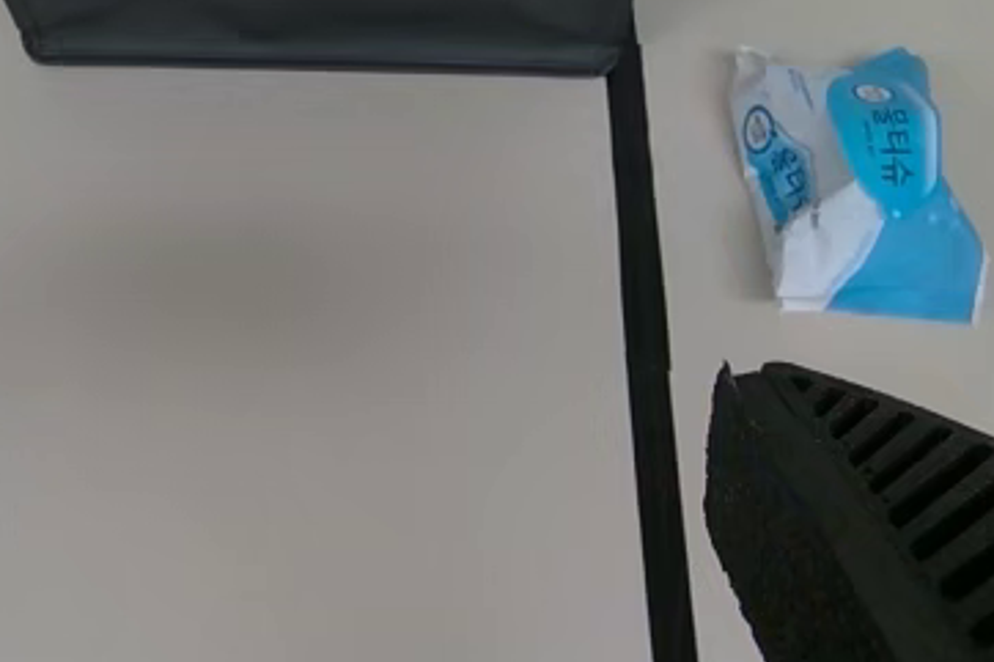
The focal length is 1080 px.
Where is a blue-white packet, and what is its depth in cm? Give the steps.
Location: (869, 232)
Edges: (757, 211), (941, 164)
Span in pixels = √((941 - 757)² + (211 - 164)²) = 190 px
Real span ≈ 7.9 cm
Distance = focal length × real span / span in pixels = 1080 × 7.9 / 190 = 44.9 cm
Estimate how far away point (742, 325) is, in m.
0.482
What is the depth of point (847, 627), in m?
0.081
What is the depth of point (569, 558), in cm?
43.7
